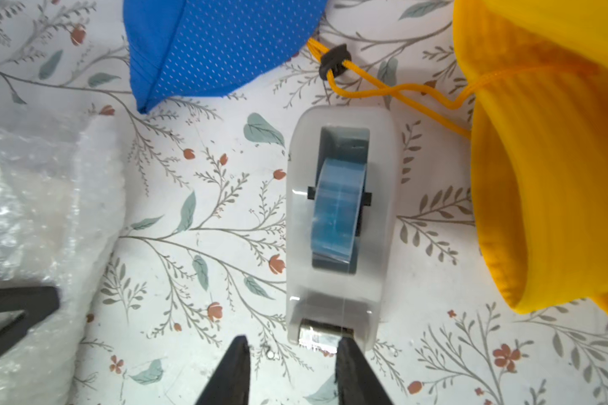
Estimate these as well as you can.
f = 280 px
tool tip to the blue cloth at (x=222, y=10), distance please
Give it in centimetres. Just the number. 18.1
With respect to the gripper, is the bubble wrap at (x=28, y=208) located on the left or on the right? left
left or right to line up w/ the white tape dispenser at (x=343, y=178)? right
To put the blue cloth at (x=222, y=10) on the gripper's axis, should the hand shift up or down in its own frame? up
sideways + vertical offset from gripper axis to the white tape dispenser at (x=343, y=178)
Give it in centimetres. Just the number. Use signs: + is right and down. (2.0, -3.9)
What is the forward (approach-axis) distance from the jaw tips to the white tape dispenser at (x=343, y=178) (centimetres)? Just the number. 4.9
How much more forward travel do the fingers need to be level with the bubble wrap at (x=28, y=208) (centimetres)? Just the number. 6.5
